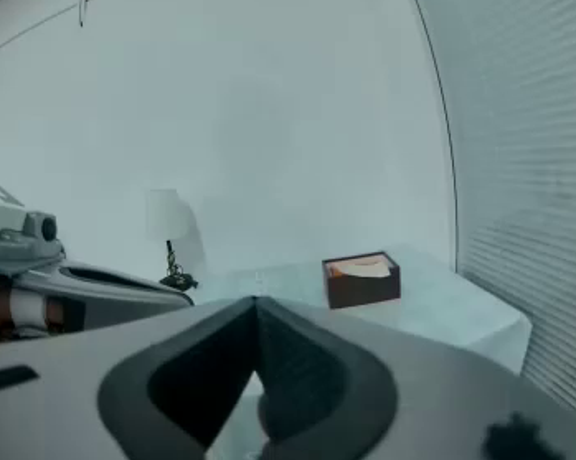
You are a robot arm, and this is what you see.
| the spot at pixel 344,121 depth estimate | 92.3 cm |
| foreground pick, the spot at pixel 185,172 vs the spot at pixel 444,45 | the spot at pixel 444,45 |
| the spot at pixel 391,180 depth value | 100.2 cm |
| the spot at pixel 91,48 distance to camera | 71.4 cm |
| the spot at pixel 139,231 depth from viewpoint | 93.4 cm |
| the spot at pixel 76,122 range from camera | 79.0 cm |
